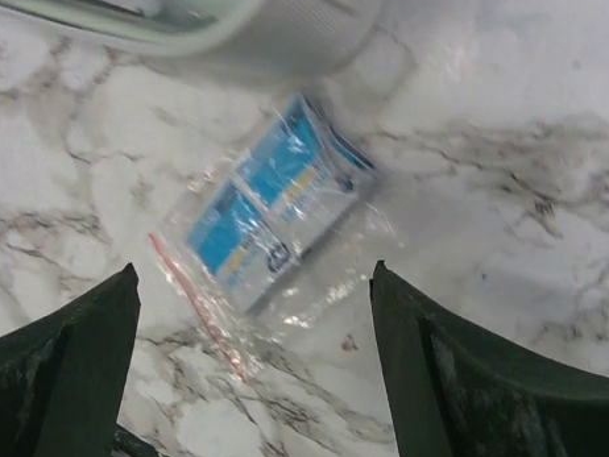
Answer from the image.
Query: Of the two, the spot at (133, 444) and the spot at (464, 15), which one is farther back?
Result: The more distant is the spot at (133, 444).
Query: Of the two, the spot at (42, 242) and the spot at (402, 214), which one is farther back?
Result: The more distant is the spot at (42, 242).
Query: Of the two, the spot at (458, 254) and the spot at (150, 315), which one is farther back?
Result: The more distant is the spot at (150, 315).
Query: Find the depth of the spot at (74, 366). I need it in cm.
Result: 9.8 centimetres from the camera.
Query: The spot at (458, 254) and the spot at (464, 15): distance, in cm?
Result: My estimate is 8.8 centimetres.
